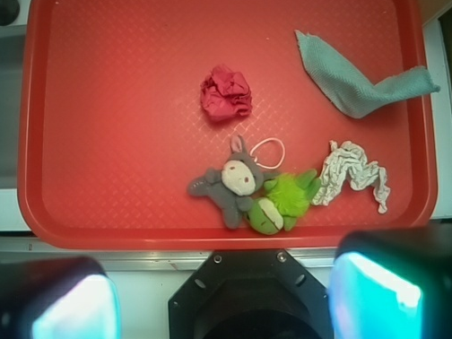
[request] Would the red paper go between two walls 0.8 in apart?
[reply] No.
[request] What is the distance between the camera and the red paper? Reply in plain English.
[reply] About 10.3 in from the camera.
